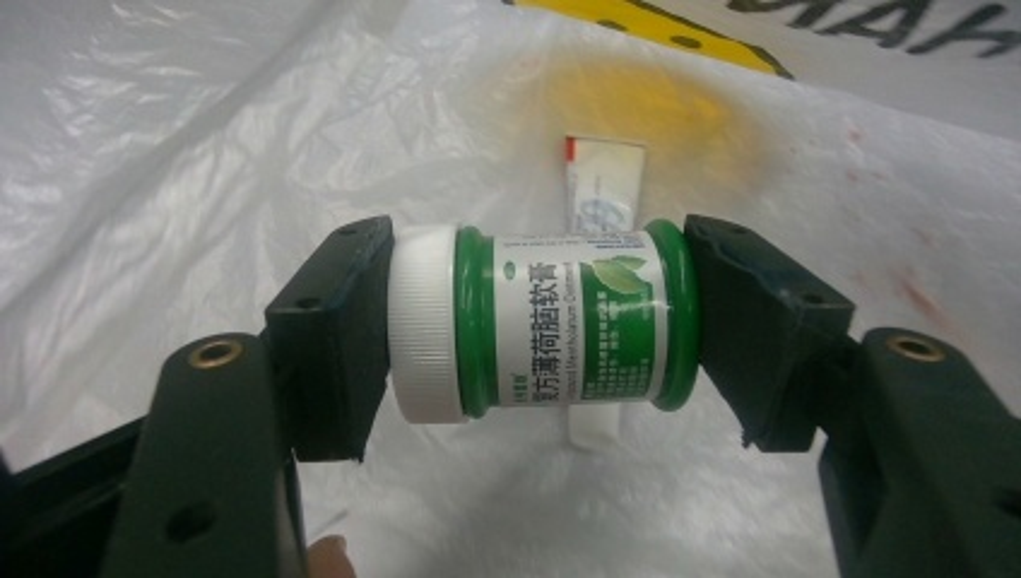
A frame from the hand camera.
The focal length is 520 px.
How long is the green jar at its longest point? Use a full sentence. The real-world length of the green jar comes to approximately 5.0 cm.
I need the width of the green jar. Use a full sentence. The real width of the green jar is roughly 2.9 cm.
